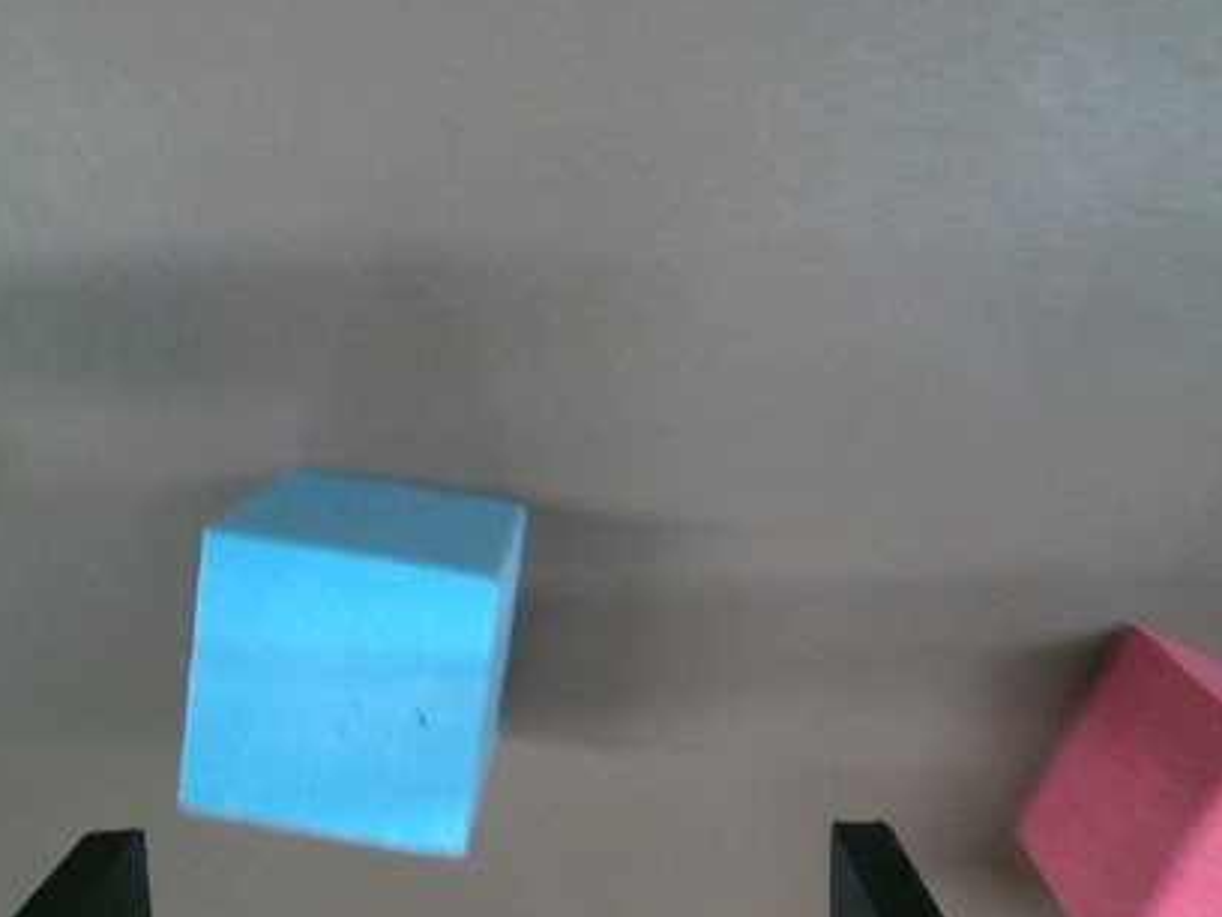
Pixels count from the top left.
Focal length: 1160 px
Find the true width of the blue block.
[A] 15.3 centimetres [B] 6.0 centimetres [C] 24.3 centimetres [D] 9.6 centimetres
[B] 6.0 centimetres
distance from camera to the blue block?
[A] 12.0 centimetres [B] 22.5 centimetres
[B] 22.5 centimetres
